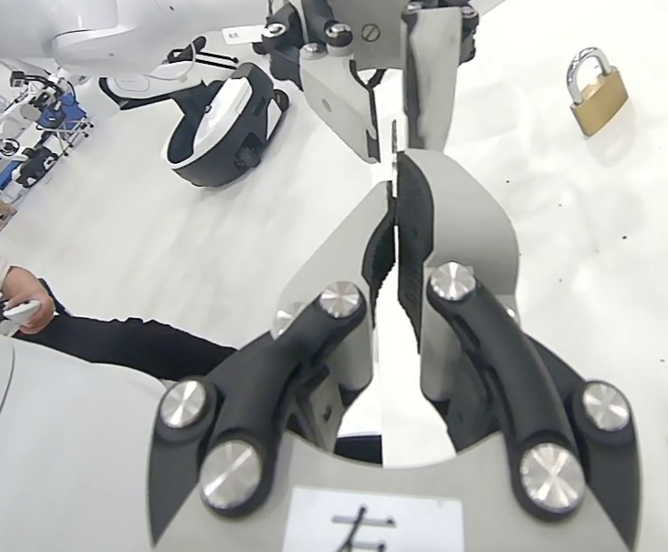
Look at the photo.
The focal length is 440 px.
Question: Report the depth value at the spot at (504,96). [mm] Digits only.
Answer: 380

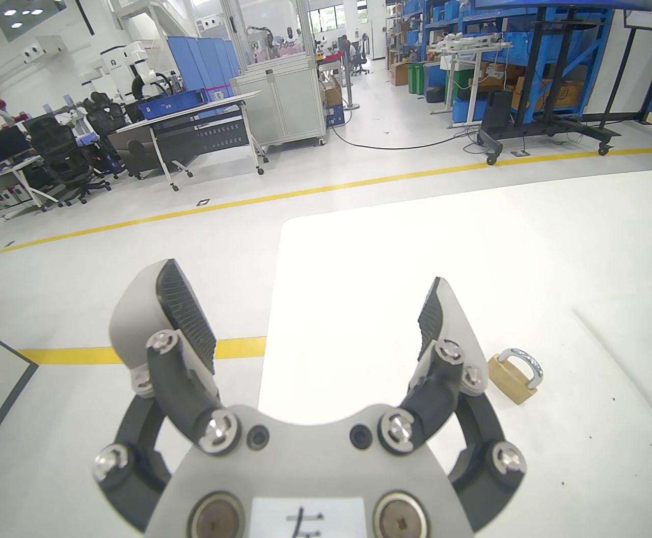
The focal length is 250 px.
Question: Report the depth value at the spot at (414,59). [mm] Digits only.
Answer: 4916

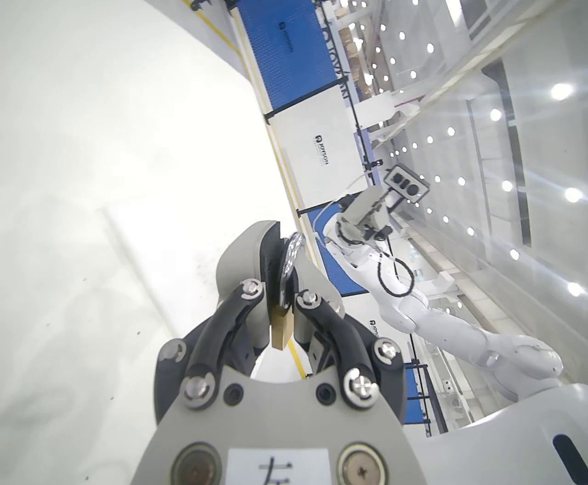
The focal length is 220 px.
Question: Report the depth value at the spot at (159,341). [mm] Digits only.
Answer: 214

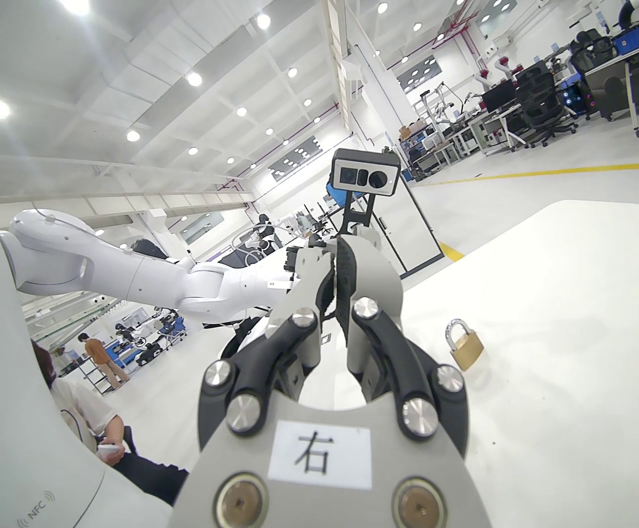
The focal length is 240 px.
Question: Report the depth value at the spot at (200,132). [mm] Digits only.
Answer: 4617

